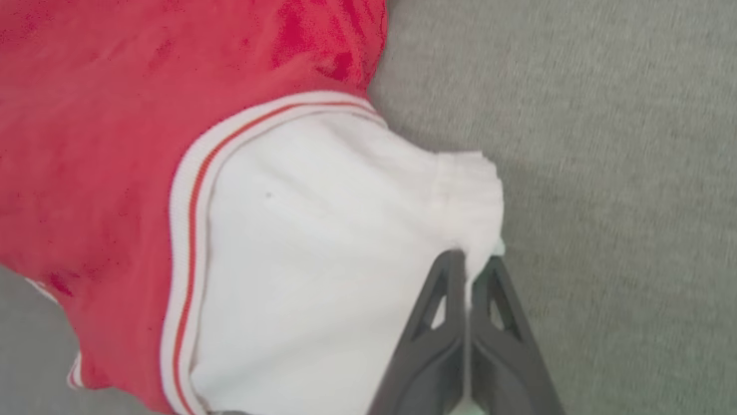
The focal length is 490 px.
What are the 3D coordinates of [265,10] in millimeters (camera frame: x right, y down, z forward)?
(-46, -90, 233)

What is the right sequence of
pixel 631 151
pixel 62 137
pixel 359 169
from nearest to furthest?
pixel 359 169 → pixel 631 151 → pixel 62 137

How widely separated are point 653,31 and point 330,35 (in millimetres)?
139

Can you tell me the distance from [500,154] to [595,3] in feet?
0.28

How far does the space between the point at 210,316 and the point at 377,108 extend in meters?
0.11

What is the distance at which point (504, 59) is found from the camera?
8.24 inches

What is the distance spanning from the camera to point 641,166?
17.1 centimetres

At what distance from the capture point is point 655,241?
0.532ft

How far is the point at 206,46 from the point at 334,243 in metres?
0.15

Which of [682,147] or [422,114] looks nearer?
[682,147]

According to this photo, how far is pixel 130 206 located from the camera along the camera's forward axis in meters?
0.20

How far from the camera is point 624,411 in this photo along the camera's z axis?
0.503 ft

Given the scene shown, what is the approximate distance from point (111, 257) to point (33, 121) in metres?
0.07

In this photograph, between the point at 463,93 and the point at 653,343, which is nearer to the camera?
the point at 653,343

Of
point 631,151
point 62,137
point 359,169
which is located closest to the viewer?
point 359,169

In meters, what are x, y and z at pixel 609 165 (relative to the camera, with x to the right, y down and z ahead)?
(0.091, -0.016, 0.176)

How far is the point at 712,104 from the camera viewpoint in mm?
168

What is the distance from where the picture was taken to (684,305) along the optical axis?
15.3 cm

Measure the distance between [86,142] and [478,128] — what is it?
152 mm

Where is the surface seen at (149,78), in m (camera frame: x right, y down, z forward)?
(-0.097, -0.058, 0.239)

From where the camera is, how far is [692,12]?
0.605 ft

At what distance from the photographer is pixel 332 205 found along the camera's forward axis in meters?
0.14

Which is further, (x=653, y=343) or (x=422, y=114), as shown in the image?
(x=422, y=114)
